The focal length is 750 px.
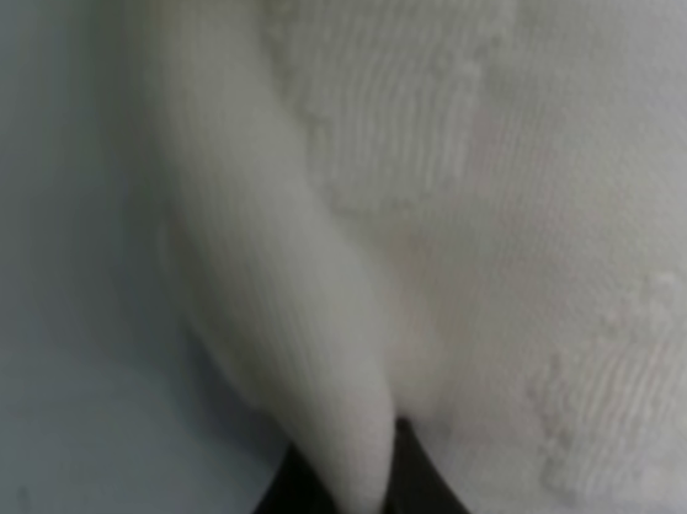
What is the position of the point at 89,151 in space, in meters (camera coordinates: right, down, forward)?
(-0.035, -0.015, 0.104)

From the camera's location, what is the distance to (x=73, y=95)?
0.332 ft

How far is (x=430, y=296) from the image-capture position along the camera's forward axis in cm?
11.3

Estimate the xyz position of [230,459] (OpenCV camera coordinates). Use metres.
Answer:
(-0.019, 0.034, 0.126)

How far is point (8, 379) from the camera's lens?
0.391 ft

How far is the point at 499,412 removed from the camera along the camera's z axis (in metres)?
0.117

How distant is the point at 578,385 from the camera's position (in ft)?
0.378

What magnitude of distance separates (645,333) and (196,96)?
0.242 ft

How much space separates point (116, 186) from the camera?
0.348ft

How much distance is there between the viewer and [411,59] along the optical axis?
0.100 metres

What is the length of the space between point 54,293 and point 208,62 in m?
0.043

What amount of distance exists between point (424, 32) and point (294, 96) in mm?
19

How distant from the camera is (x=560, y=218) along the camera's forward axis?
0.108 meters

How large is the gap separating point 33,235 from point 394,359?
0.056 metres

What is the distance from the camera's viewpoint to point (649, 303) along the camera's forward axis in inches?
4.42

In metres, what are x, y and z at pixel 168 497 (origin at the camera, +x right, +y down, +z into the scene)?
(-0.030, 0.041, 0.129)

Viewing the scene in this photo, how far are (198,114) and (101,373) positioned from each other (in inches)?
1.81
